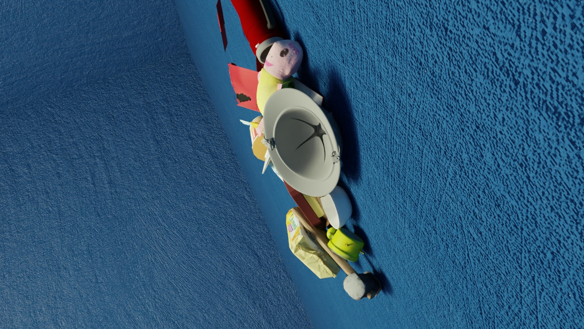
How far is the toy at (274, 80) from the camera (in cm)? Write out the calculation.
Opposite edges: (296, 41), (261, 113)
True size across the view: about 18.5 cm
Size in the image = sqrt((296 - 261)^2 + (113 - 41)^2) = 80 px
Focal length: about 420 px
Depth = focal length * true size / size in the image = 420 * 18.5 / 80 = 97.1 cm
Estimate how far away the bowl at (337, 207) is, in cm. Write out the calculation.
Opposite edges: (330, 192), (345, 224)
True size across the view: about 8.7 cm
Size in the image = sqrt((345 - 330)^2 + (224 - 192)^2) = 35 px
Depth = focal length * true size / size in the image = 420 * 8.7 / 35 = 104.4 cm
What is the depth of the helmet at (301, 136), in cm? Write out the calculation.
Opposite edges: (291, 88), (311, 196)
True size across the view: about 23.9 cm
Size in the image = sqrt((311 - 291)^2 + (196 - 88)^2) = 110 px
Depth = focal length * true size / size in the image = 420 * 23.9 / 110 = 91.3 cm
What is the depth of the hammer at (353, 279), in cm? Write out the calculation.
Opposite edges: (291, 210), (381, 290)
True size across the view: about 31.6 cm
Size in the image = sqrt((381 - 291)^2 + (290 - 210)^2) = 120 px
Depth = focal length * true size / size in the image = 420 * 31.6 / 120 = 110.6 cm
